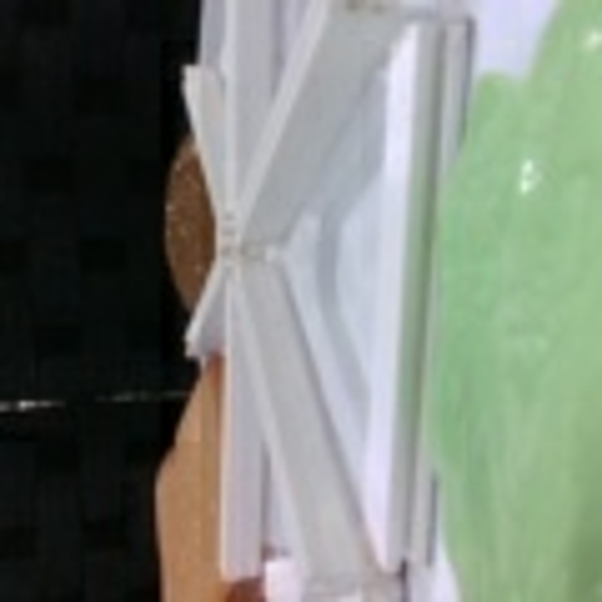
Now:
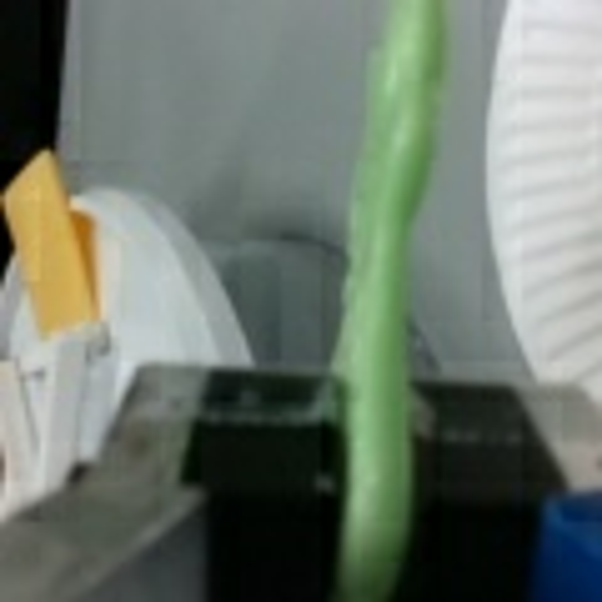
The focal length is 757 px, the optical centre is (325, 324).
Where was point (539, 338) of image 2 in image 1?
out of view
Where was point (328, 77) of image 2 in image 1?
out of view
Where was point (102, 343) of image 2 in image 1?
out of view
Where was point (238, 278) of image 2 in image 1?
out of view
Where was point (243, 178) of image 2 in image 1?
out of view
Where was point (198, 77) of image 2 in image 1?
out of view
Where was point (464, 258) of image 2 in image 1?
out of view
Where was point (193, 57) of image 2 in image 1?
out of view
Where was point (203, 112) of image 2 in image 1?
out of view
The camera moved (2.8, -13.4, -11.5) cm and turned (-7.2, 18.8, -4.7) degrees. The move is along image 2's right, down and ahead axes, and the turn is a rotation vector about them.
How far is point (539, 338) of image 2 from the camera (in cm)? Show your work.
In image 1: out of view, so can't triangulate
Depth ≈ 20.0 cm
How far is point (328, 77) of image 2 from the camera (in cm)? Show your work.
In image 1: out of view, so can't triangulate
Depth ≈ 30.9 cm
